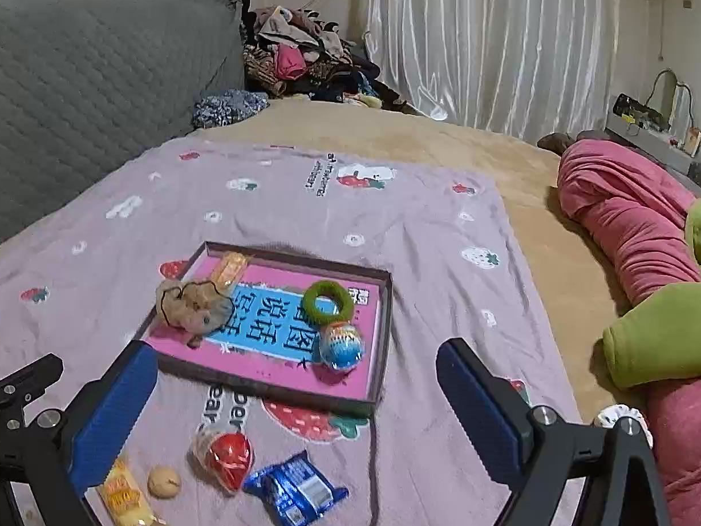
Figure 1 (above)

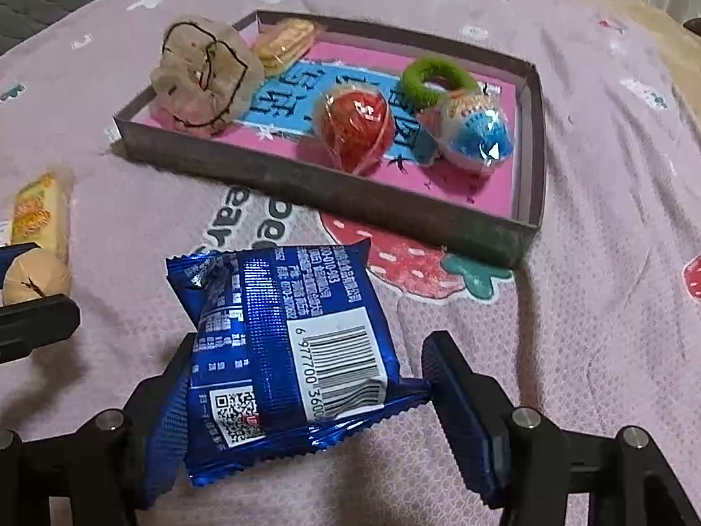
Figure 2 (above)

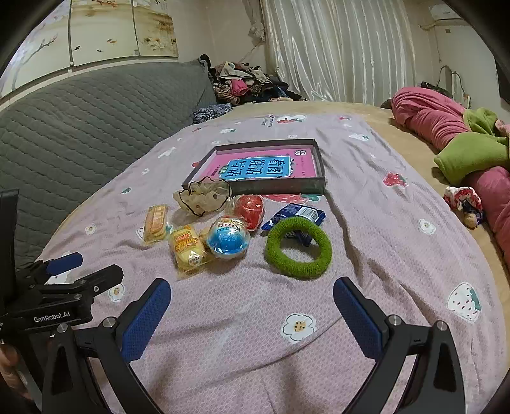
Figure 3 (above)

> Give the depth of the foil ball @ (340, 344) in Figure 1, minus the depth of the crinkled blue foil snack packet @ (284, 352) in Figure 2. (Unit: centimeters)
27.9 centimetres
